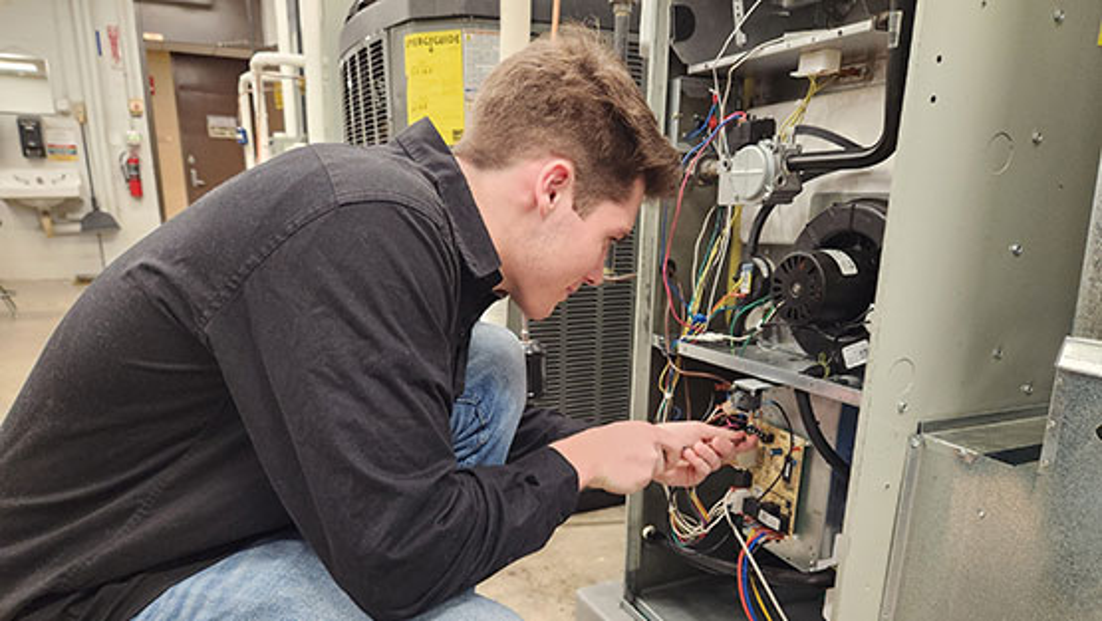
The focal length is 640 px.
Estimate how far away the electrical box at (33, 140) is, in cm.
405.5
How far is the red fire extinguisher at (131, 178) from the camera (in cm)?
434.0
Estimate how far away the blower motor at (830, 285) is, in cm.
83.3
